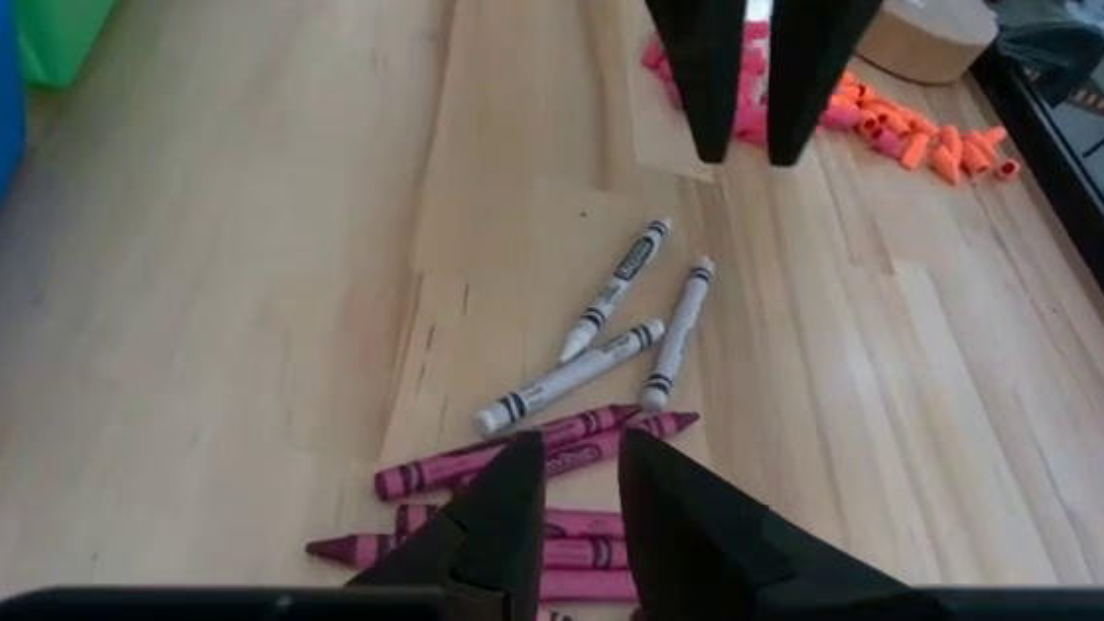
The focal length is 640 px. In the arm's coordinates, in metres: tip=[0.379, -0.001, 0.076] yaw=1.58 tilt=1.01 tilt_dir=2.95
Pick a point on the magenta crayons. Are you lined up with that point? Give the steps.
Magenta crayons: at (450, 468)
Going straight down, the gripper lands at: (475, 583)
Gap right in the picture ~ -0.011 m
Gap up in the picture ~ 0.029 m
Picture right, in the arm's axes = (cos(yaw), sin(yaw)) = (cos(1.58), sin(1.58)) = (-0.009, 1.000)
Picture up, in the arm's axes = (-sin(yaw), cos(yaw)) = (-1.000, -0.009)
Move = gap right * picture right + gap up * picture up = -0.011 * (-0.009, 1.000) + 0.029 * (-1.000, -0.009) = (-0.029, -0.011) m
Target = tip + move = (0.379, -0.001) + (-0.029, -0.011) = (0.350, -0.012) m
Length of the move = sqrt((-0.029)**2 + (-0.011)**2) = 0.031 m
Lined up (within 0.02 m)? 0.031 >= 0.02, so no
